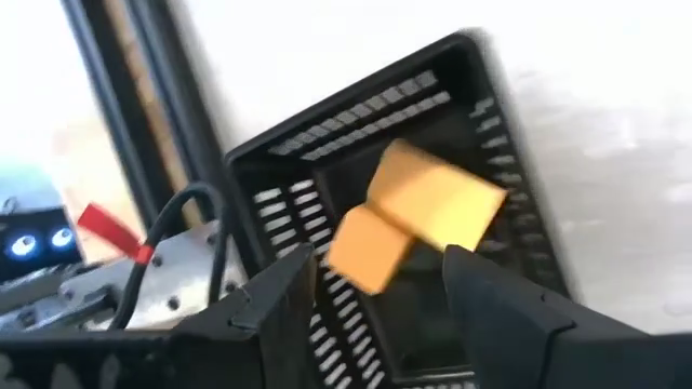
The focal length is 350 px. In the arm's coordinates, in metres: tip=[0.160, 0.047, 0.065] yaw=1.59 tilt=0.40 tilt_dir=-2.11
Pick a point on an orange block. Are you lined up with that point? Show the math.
Orange block: at (424, 211)
Spot straight below the gripper: (404, 231)
Offset right in the image ≈ 0.008 m
Offset up in the image ≈ 0.009 m
Image right, in the arm's axes = (cos(yaw), sin(yaw)) = (cos(1.59), sin(1.59)) = (-0.019, 1.000)
Image up, in the arm's axes = (-sin(yaw), cos(yaw)) = (-1.000, -0.019)
Move = offset right * image right + offset up * image up = 0.008 * (-0.019, 1.000) + 0.009 * (-1.000, -0.019) = (-0.009, 0.008) m
Target = tip + move = (0.160, 0.047) + (-0.009, 0.008) = (0.151, 0.055) m
Distance to move = sqrt((-0.009)^2 + 0.008^2) = 0.012 m
Lined up (within 0.02 m)? 0.012 < 0.02, so yes
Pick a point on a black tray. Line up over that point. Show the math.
Black tray: at (325, 162)
Spot straight below the gripper: (404, 231)
Offset right in the image ≈ -0.047 m
Offset up in the image ≈ 0.027 m
Image right, in the arm's axes = (cos(yaw), sin(yaw)) = (cos(1.59), sin(1.59)) = (-0.019, 1.000)
Image up, in the arm's axes = (-sin(yaw), cos(yaw)) = (-1.000, -0.019)
Move = offset right * image right + offset up * image up = -0.047 * (-0.019, 1.000) + 0.027 * (-1.000, -0.019) = (-0.026, -0.048) m
Target = tip + move = (0.160, 0.047) + (-0.026, -0.048) = (0.134, -0.001) m
Distance to move = sqrt((-0.026)^2 + (-0.048)^2) = 0.055 m
Lined up already (within 0.02 m)? 0.055 >= 0.02, so no
